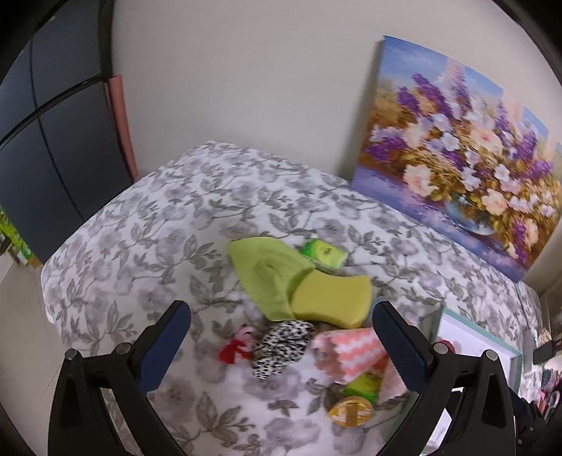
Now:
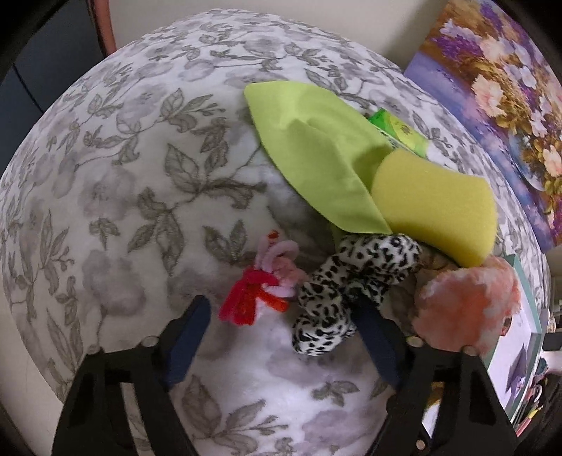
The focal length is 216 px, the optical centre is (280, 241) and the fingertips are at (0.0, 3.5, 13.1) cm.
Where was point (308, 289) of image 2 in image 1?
[256, 346]
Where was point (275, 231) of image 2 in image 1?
[245, 323]
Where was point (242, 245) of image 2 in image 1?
[231, 330]
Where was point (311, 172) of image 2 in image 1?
[262, 293]
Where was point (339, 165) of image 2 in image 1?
[274, 289]
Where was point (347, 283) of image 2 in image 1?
[276, 344]
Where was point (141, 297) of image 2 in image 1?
[180, 352]
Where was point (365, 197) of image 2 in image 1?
[284, 303]
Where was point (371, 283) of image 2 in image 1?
[291, 344]
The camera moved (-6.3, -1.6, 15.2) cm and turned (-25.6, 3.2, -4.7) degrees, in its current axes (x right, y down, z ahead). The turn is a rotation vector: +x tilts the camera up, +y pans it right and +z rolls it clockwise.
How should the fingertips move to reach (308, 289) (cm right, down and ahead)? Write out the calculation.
In image 1: (256, 346)
Lens distortion: too large to triangulate
Estimated depth ≈ 11.0 cm
Right of the camera = (x - centre x) · depth / focal length = (308 - 280) · 11.0 / 216 = 1.4 cm
Down from the camera = (y - centre y) · depth / focal length = (289 - 241) · 11.0 / 216 = 2.4 cm
From the fingertips = (right, down, depth) - fingertips = (1.4, 2.4, 11.0) - (0.0, 3.5, 13.1) = (1.4, -1.1, -2.1) cm
Between the fingers? maybe
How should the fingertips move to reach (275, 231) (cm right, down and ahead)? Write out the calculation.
In image 1: (245, 323)
Lens distortion: too large to triangulate
Estimated depth ≈ 13.4 cm
Right of the camera = (x - centre x) · depth / focal length = (275 - 280) · 13.4 / 216 = -0.3 cm
Down from the camera = (y - centre y) · depth / focal length = (231 - 241) · 13.4 / 216 = -0.6 cm
From the fingertips = (right, down, depth) - fingertips = (-0.3, -0.6, 13.4) - (0.0, 3.5, 13.1) = (-0.3, -4.1, 0.3) cm
Between the fingers? no
